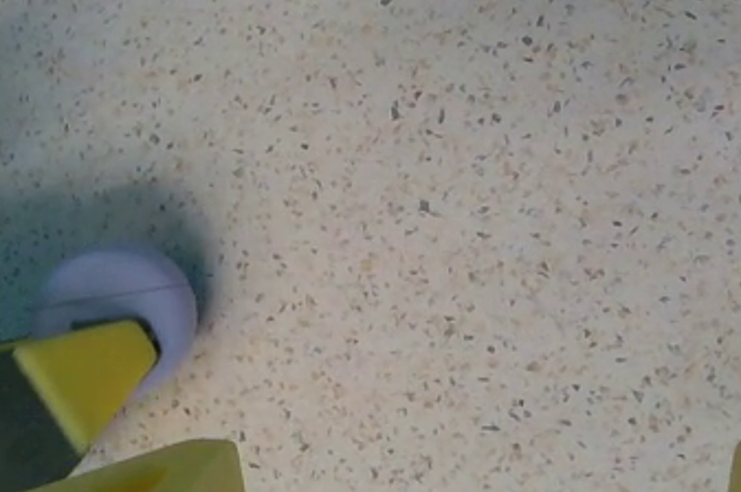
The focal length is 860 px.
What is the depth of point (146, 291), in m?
0.275
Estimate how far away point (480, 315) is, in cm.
25.5
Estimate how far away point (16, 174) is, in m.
0.336
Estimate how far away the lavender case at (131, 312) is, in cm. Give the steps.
Real size ~ 5.0 cm
Edge pixels: (56, 270), (190, 346)
Size in the image = sqrt((190 - 56)**2 + (346 - 270)**2) = 154 px
Distance from the camera = focal length * real size / size in the image = 860 * 5.0 / 154 = 27.9 cm
